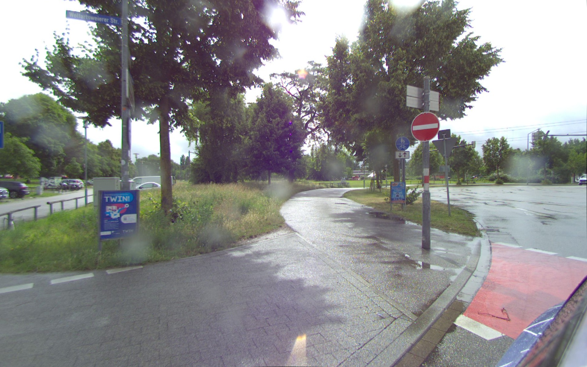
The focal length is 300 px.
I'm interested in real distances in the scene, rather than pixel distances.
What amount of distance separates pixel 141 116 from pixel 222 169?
22064mm

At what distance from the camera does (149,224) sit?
737cm

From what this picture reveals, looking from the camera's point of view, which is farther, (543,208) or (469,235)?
(543,208)

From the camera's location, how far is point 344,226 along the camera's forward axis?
29.0ft

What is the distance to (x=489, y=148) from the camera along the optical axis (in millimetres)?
59801

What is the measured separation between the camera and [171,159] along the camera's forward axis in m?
9.41

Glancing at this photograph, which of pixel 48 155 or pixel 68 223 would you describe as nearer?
pixel 68 223

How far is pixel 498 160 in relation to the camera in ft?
188

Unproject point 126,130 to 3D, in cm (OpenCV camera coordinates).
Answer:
(-313, -92, 581)

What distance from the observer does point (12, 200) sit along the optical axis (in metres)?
24.0

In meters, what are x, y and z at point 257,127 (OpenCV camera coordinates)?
(-2.60, -4.15, 24.91)

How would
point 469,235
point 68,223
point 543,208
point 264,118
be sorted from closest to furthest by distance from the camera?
point 469,235, point 68,223, point 543,208, point 264,118

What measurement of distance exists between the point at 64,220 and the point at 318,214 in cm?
808

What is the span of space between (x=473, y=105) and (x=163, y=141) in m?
13.0

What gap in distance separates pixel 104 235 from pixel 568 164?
95327mm

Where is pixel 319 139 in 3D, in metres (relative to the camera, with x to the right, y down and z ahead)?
(3.29, -4.29, 33.48)

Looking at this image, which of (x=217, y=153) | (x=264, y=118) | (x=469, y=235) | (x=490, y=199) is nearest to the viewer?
(x=469, y=235)

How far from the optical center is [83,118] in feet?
28.7

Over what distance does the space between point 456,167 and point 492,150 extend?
32.2 feet

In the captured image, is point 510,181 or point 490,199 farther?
point 510,181

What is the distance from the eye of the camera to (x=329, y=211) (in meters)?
12.4

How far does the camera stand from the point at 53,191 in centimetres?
3376

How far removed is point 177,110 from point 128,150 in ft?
15.2
